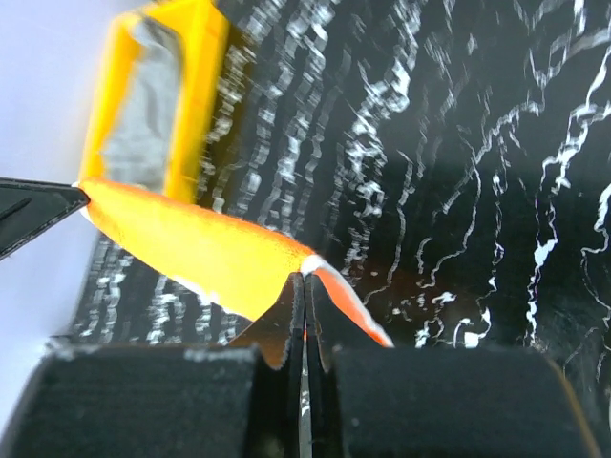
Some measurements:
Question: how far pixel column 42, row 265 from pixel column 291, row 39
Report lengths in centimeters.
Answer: around 61.2 centimeters

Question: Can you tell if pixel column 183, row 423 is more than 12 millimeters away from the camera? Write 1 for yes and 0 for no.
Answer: 1

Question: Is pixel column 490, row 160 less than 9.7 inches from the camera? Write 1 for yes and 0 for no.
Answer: 0

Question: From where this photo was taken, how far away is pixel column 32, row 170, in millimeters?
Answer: around 652 millimeters

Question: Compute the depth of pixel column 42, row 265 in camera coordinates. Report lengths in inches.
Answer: around 27.6 inches

